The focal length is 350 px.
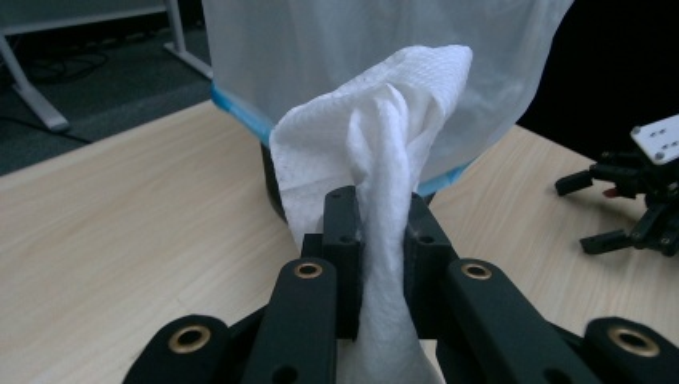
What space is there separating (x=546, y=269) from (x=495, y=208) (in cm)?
8.8

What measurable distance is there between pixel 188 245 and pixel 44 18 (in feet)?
6.037

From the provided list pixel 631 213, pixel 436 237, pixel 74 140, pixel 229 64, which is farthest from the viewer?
pixel 74 140

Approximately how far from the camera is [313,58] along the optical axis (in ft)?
0.582

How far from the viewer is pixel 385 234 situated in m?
0.087

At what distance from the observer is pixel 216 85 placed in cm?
25.9

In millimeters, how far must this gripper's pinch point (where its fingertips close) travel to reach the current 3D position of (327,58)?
99

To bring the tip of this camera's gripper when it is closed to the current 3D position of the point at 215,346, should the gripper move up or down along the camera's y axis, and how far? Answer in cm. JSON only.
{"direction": "down", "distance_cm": 1.8}

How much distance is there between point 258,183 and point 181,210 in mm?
85

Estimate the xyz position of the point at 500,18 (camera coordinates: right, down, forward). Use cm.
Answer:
(7.8, -8.4, 16.6)

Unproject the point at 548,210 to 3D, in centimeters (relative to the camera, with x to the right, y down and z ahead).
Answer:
(26.1, 2.4, 42.6)

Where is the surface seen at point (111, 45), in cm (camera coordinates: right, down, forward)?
(-131.6, -84.8, 199.6)

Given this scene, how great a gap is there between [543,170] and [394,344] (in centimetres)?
49.6

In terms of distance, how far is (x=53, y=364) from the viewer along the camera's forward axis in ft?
0.776

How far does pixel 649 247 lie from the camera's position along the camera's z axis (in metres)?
0.339

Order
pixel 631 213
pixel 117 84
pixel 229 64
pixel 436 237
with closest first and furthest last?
pixel 436 237, pixel 229 64, pixel 631 213, pixel 117 84

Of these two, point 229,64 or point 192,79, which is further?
point 192,79

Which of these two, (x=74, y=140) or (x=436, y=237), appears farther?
(x=74, y=140)

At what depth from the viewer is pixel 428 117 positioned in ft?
0.364

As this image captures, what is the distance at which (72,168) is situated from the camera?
369 mm

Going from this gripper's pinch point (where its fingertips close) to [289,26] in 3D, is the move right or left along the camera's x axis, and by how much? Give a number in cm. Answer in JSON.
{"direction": "left", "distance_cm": 3.6}

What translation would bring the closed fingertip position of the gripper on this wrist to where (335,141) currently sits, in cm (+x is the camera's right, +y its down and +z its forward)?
(-1.2, -2.5, 1.7)

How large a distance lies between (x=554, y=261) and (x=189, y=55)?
2.101 m

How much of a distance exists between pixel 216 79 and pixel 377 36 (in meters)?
0.138

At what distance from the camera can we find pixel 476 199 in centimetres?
42.3

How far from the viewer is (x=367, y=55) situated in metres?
0.175

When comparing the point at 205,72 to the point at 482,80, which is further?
the point at 205,72
